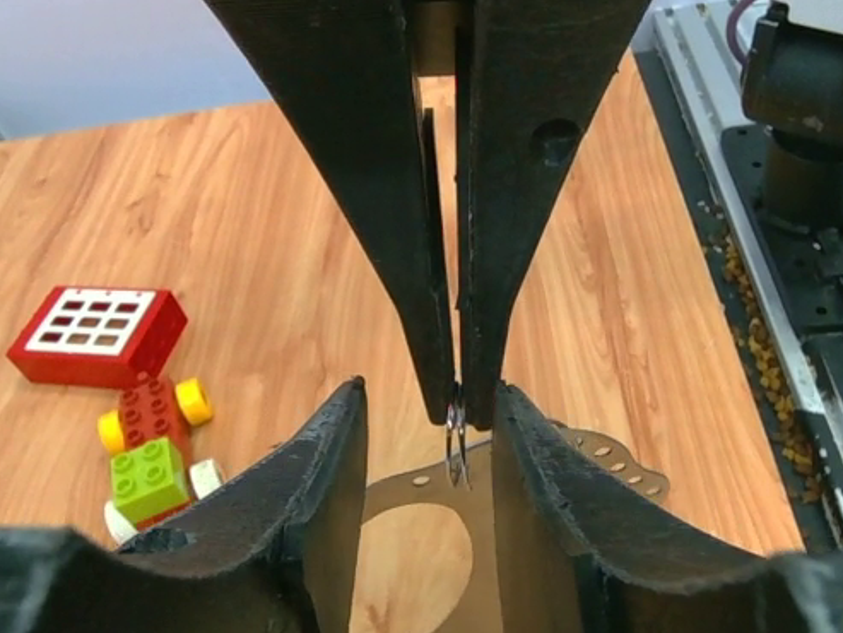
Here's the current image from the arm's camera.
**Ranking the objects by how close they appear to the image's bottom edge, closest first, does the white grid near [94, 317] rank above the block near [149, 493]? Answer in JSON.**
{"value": "no"}

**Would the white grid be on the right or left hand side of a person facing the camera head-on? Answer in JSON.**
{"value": "right"}

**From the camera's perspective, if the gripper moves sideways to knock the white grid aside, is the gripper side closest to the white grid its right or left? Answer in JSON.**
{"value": "left"}

